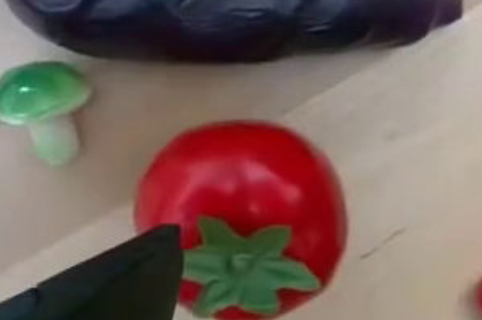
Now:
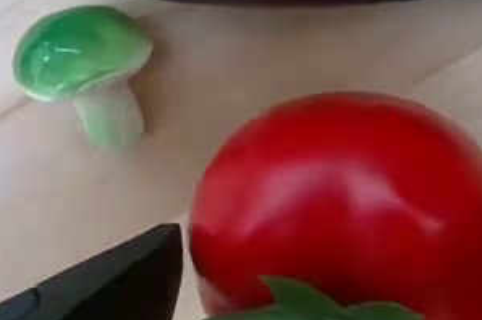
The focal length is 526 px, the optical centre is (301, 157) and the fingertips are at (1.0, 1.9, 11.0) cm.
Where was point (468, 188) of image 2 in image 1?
[318, 176]
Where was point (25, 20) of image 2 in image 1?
out of view
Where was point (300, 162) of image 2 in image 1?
[210, 159]
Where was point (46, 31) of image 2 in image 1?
[16, 76]
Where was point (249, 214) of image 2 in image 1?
[179, 193]
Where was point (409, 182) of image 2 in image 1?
[283, 171]
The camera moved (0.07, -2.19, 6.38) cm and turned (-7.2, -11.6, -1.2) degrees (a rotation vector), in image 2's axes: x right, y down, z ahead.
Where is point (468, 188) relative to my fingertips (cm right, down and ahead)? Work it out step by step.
Match in image 1: (318, 176)
Lens distortion: small
Without the rotation = (318, 176) rotated by (7.2, 11.6, 1.2) degrees = (427, 111)
Disparity in y = 111 - 188 = -77 px
Pixels from centre = 111 - 157 = -46 px
Depth = (focal length * move down - pixels from centre * move ahead) / disparity = (526 * (-2.19) - (-46) * 6.38) / (-77) = (-1151.94 - (-293.48)) / (-77) = -858.46 / (-77) = 11.1 cm
Right of the camera = (x - centre x) * depth / focal length = (468 - 301) * 11.1 / 526 = 3.5 cm
Down from the camera = (y - centre y) * depth / focal length = (188 - 157) * 11.1 / 526 = 0.7 cm
Offset = (right, down, depth) - fingertips = (3.5, 0.7, 11.1) - (1.0, 1.9, 11.0) = (2.5, -1.2, 0.1) cm
Between the fingers? maybe
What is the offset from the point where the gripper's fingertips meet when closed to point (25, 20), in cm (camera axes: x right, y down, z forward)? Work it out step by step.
Match in image 1: out of view, so can't triangulate
Depth by eye ~ 13.0 cm
Right of the camera = (x - centre x) * depth / focal length = (25 - 301) * 13.0 / 526 = -6.8 cm
Down from the camera = (y - centre y) * depth / focal length = (20 - 157) * 13.0 / 526 = -3.4 cm
Offset = (right, down, depth) - fingertips = (-6.8, -3.4, 13.0) - (1.0, 1.9, 11.0) = (-7.8, -5.3, 2.0) cm
Between the fingers? no
